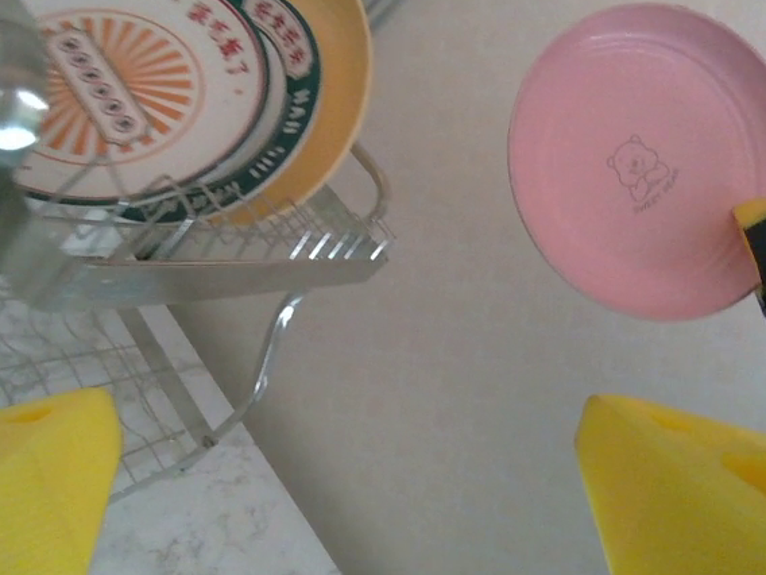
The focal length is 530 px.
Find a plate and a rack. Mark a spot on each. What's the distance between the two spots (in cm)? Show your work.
Plate: pixel (643, 128), depth ≈ 35.0 cm
Rack: pixel (53, 292), depth ≈ 20.3 cm
Gap across the image ≈ 32.8 cm
Depth gap = 35.0 − 20.3 = 14.7 cm
Straight-line distance = √(gap across the image² + depth gap²) = √(32.8² + 14.7²) = 35.9 cm
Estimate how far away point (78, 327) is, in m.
0.649
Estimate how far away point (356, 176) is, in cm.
74.7
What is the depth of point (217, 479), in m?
0.653
